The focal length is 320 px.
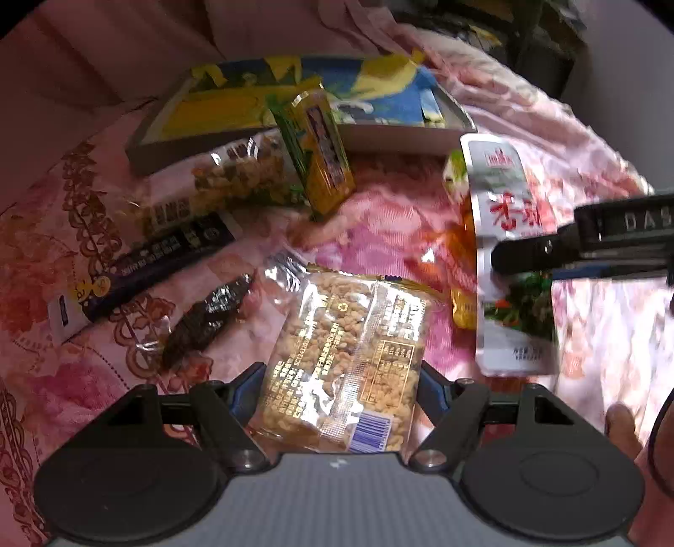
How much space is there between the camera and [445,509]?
4.4 centimetres

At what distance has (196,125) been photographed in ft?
1.008

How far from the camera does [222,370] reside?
6.97 inches

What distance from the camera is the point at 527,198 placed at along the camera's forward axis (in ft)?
0.529

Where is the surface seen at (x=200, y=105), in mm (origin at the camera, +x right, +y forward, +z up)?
(-185, 334, 251)

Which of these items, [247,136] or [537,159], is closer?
[247,136]

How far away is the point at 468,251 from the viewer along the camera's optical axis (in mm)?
223

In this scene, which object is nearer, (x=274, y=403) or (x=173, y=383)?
(x=274, y=403)

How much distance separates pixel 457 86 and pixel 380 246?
1.173 feet

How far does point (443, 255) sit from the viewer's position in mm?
219

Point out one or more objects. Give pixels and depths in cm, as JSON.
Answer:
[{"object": "crumble-snack packet", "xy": [349, 361], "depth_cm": 13.1}, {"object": "bed", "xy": [379, 223], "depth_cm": 25.1}]

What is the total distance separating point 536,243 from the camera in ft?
0.407

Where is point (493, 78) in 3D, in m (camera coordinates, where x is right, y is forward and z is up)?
(0.257, 0.382, 0.358)

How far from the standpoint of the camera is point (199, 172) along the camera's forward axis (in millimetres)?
194

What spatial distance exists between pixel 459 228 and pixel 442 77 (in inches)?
13.36

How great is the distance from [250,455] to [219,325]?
5.59 inches

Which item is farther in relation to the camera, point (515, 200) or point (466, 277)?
point (466, 277)

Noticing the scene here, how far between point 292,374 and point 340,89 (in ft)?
1.318
